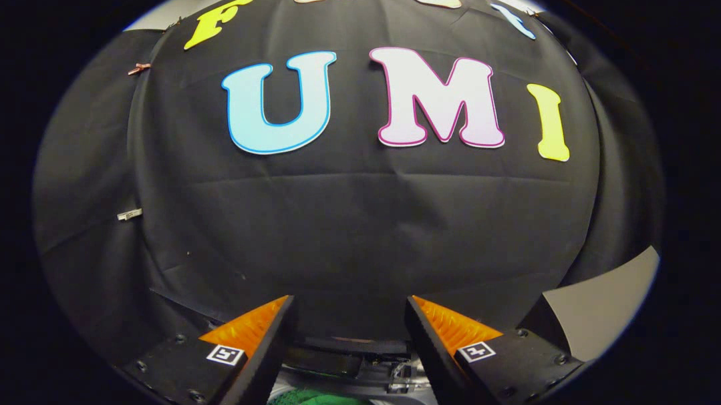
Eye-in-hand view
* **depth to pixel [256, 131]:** 493 mm.
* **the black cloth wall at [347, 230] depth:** 555 mm.
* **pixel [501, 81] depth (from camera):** 426 mm.
